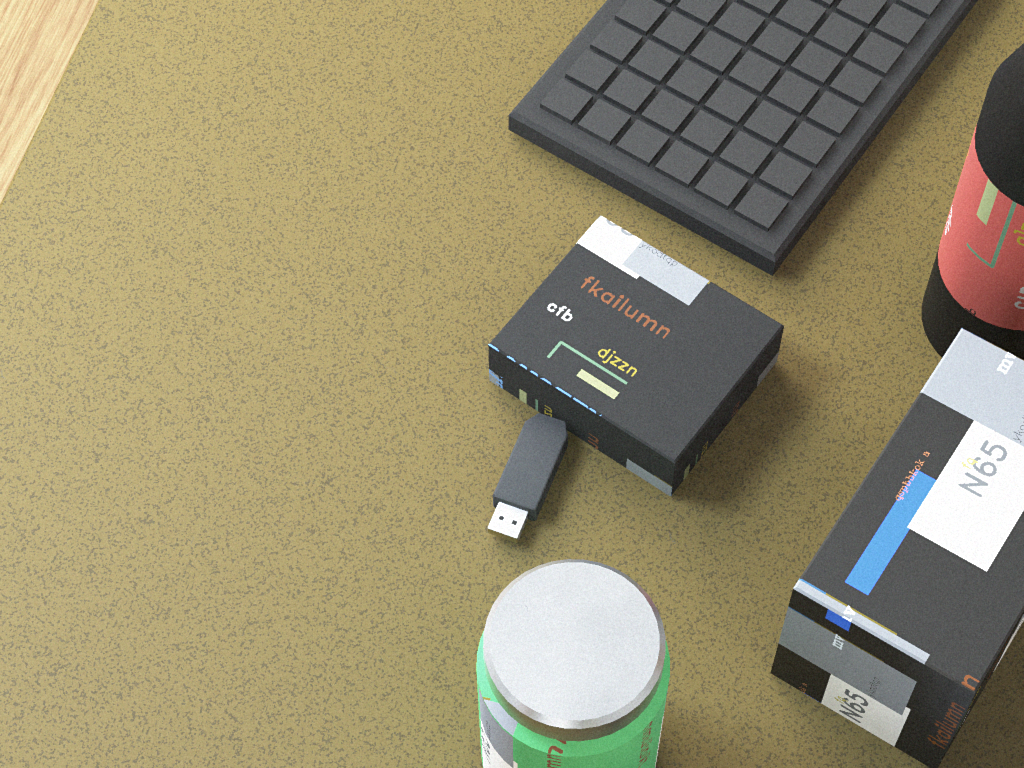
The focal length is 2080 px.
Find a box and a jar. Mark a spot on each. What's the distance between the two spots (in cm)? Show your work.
Box: pixel (635, 354), depth ≈ 79.3 cm
Jar: pixel (572, 671), depth ≈ 64.6 cm
Gap in the image plane ≈ 10.4 cm
Depth gap = 79.3 − 64.6 = 14.7 cm
Distance = √(gap in the image plane² + depth gap²) = √(10.4² + 14.7²) = 18.0 cm
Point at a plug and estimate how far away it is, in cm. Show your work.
Location: (528, 475)
Opposite edges: (505, 468), (549, 487)
Size in the image = √((549 − 505)² + (487 − 468)²) = 48 px
Actual size ≈ 1.8 cm
Depth = focal length × actual size / size in the image = 2080 × 1.8 / 48 = 78.0 cm
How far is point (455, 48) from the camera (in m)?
0.904
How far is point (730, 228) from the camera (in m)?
0.839
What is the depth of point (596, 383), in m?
0.787
